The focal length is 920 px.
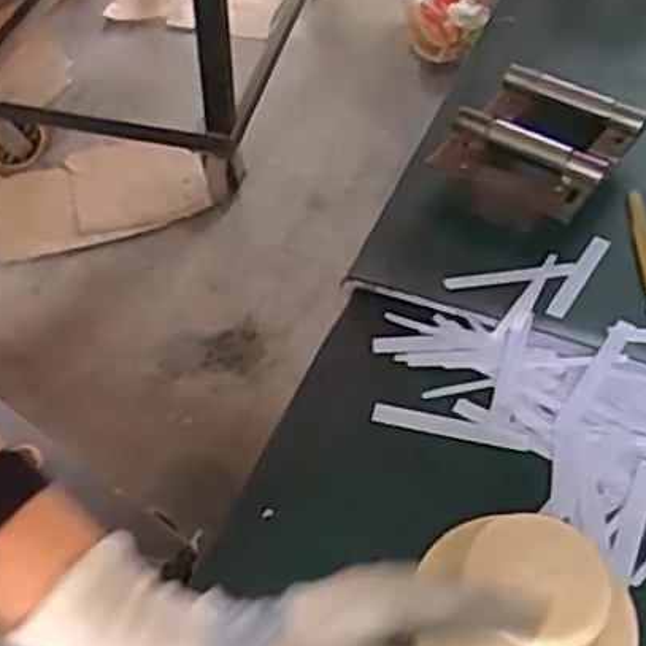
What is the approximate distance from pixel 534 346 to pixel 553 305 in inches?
1.78

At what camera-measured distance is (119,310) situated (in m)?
1.889

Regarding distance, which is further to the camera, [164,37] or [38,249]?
[164,37]

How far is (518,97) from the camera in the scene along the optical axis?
34.35 inches

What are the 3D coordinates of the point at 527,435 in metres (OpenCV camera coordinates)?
(0.145, 0.080, 0.650)

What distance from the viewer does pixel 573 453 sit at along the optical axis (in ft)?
2.094

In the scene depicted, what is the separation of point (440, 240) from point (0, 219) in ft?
4.850

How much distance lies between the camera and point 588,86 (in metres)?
0.876

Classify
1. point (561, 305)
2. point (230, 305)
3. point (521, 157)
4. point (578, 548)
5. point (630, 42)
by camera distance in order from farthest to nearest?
point (230, 305) → point (630, 42) → point (521, 157) → point (561, 305) → point (578, 548)

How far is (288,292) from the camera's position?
185.4cm

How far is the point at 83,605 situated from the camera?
1.068ft

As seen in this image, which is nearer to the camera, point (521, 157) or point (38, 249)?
point (521, 157)

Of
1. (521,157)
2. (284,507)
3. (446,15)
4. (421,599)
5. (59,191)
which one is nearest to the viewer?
(421,599)

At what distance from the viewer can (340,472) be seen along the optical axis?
25.06 inches

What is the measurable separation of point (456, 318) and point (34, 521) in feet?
1.481

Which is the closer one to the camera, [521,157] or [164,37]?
[521,157]

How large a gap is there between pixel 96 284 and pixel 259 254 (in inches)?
13.76

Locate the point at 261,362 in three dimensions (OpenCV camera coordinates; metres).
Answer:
(-0.121, 0.078, 1.791)

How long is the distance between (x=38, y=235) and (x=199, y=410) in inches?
23.35

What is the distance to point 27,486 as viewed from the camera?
342mm

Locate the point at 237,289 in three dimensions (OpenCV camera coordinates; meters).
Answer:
(-0.172, -0.066, 1.845)

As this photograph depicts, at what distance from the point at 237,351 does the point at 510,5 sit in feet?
3.020

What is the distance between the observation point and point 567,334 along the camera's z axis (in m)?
0.707
